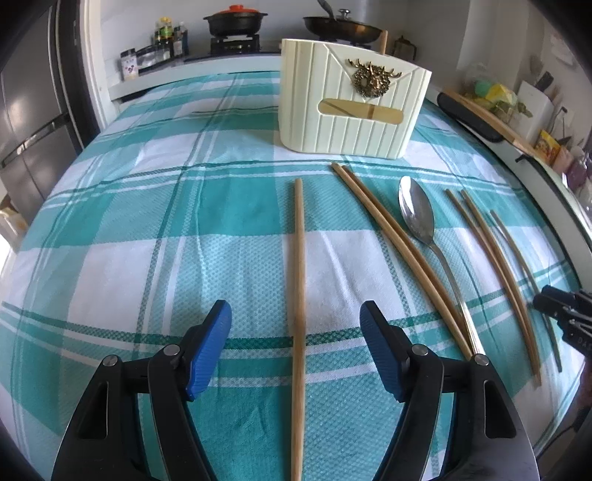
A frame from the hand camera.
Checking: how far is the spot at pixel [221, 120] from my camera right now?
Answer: Along the camera's viewing axis, the spot at pixel [221, 120] is 0.288 metres out.
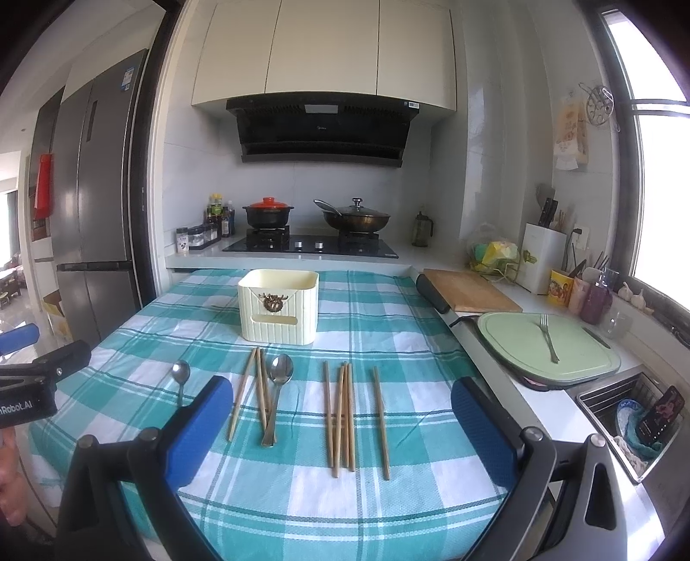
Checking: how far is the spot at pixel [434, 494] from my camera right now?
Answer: Along the camera's viewing axis, the spot at pixel [434, 494] is 0.239 metres out.
